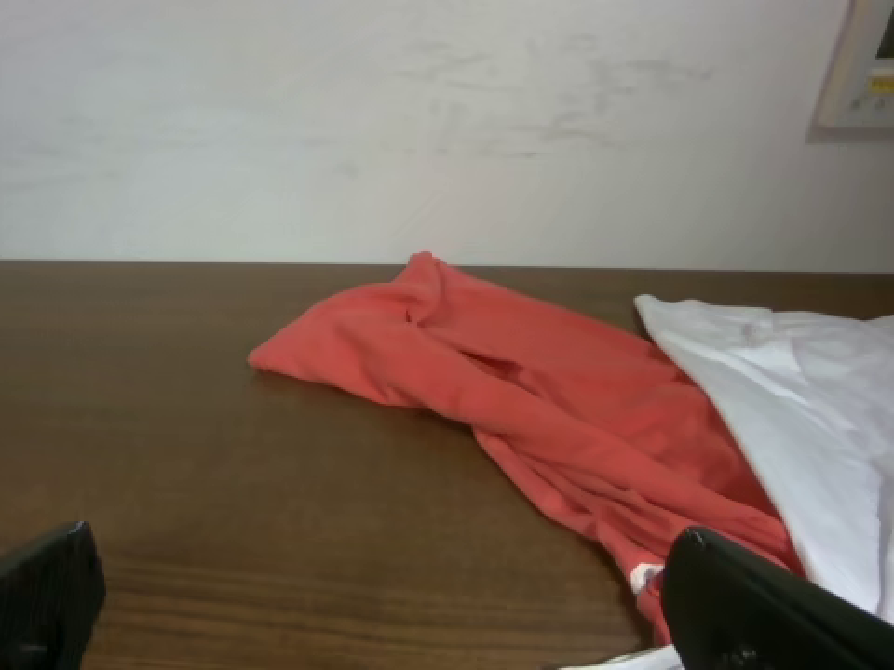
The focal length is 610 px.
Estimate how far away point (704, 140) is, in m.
0.553
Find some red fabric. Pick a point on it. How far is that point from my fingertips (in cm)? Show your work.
Where the fingertips would meet: at (380, 555), depth ≈ 9.5 cm
Red fabric: at (596, 425), depth ≈ 38.0 cm
Forward = object depth − fingertip depth = 38.0 − 9.5 = 28.5 cm
Right of the fingertips ≈ 13.6 cm
Down from the fingertips ≈ 2.3 cm
Distance = √(forward² + right² + down²) = √(28.5² + 13.6² + 2.3²) = 31.7 cm
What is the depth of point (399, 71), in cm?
54.3
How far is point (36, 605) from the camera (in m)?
0.077
